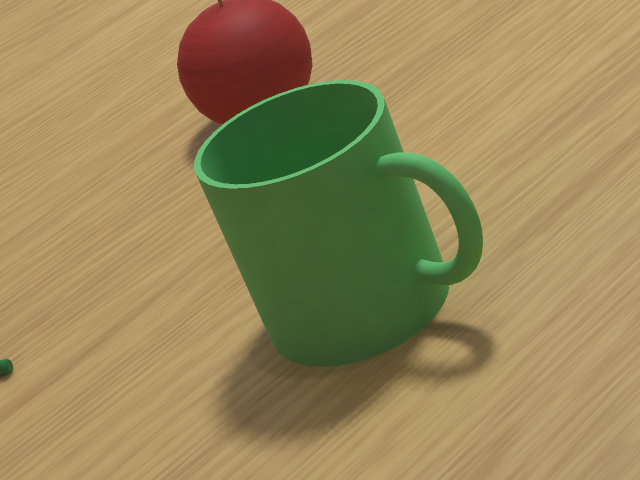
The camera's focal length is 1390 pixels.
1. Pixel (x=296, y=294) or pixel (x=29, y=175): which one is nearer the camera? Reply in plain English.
The nearer one is pixel (x=296, y=294).
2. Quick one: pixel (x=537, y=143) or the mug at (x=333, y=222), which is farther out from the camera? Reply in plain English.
Pixel (x=537, y=143) is further.
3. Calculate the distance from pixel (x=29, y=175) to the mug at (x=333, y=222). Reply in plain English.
Roughly 0.387 metres.
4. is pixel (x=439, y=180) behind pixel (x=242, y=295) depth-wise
no
